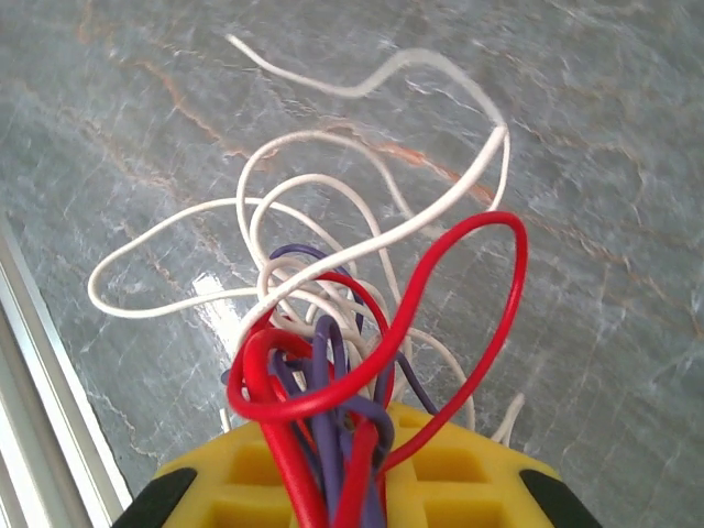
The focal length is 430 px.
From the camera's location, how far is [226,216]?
0.632ft

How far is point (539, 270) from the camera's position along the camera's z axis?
0.158m

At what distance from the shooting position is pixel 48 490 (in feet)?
0.597

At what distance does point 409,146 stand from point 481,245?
0.051m

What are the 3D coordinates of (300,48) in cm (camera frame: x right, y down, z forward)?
(-2.6, -9.9, 20.0)

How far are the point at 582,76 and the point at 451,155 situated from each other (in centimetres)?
5.9

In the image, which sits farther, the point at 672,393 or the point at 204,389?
the point at 204,389

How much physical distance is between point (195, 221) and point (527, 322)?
147mm

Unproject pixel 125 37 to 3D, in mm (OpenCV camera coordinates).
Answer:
(-123, -119, 227)

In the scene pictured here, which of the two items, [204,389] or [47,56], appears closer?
[204,389]

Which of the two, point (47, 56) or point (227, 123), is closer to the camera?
point (227, 123)

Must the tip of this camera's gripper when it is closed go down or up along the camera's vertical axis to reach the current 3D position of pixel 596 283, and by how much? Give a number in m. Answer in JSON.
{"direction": "up", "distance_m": 0.027}

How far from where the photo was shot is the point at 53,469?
0.185 metres

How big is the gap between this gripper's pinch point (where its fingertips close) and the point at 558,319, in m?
0.095

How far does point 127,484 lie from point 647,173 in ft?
0.786

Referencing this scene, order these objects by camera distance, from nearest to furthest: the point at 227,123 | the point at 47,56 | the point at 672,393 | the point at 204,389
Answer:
the point at 672,393
the point at 204,389
the point at 227,123
the point at 47,56

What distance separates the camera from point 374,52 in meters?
0.191

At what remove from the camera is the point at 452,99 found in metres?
0.179

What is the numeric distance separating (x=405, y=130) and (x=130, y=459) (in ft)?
0.596

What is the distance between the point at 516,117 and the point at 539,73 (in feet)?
0.069

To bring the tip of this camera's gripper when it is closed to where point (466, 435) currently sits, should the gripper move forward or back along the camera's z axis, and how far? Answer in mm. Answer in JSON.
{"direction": "back", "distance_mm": 19}

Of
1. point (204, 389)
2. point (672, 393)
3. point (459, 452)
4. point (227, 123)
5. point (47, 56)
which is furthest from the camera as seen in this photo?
point (47, 56)

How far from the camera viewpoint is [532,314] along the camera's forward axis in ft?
0.512

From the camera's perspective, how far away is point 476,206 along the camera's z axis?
168mm

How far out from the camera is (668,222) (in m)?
0.151

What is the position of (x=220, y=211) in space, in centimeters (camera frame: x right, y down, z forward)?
(-6.1, -2.2, 19.4)

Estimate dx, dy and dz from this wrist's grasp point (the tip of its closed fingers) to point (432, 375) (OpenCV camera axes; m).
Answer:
(0.028, 0.008, 0.067)
